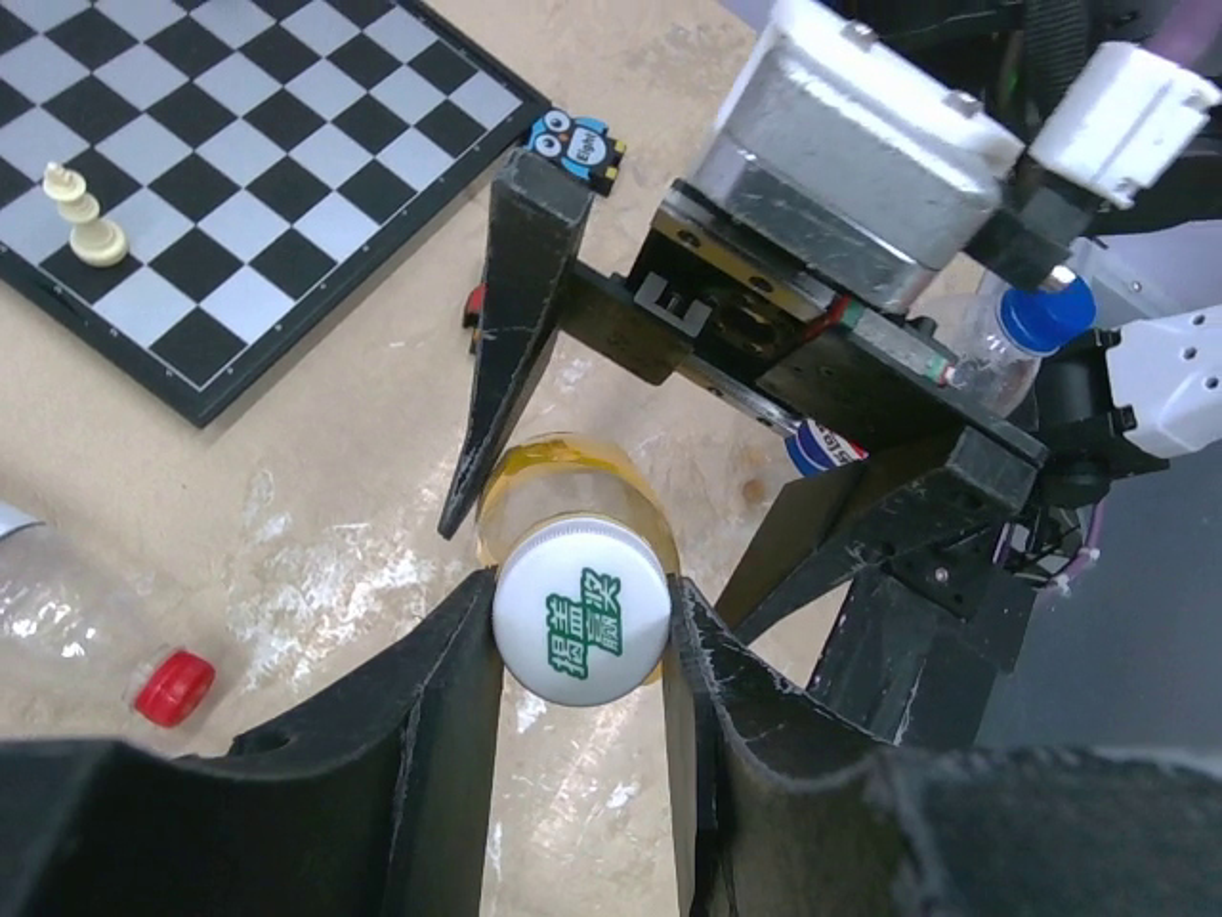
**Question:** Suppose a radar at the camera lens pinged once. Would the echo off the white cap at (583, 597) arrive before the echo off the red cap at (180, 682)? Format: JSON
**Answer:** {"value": "yes"}

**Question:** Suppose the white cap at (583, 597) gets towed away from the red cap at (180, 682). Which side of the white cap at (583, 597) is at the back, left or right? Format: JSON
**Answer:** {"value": "left"}

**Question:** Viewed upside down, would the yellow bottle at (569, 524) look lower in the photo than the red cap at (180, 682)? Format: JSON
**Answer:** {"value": "yes"}

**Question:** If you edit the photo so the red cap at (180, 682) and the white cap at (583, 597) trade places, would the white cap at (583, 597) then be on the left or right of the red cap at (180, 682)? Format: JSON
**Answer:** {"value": "left"}

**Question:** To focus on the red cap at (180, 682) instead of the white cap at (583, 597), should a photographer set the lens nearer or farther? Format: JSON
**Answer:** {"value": "farther"}

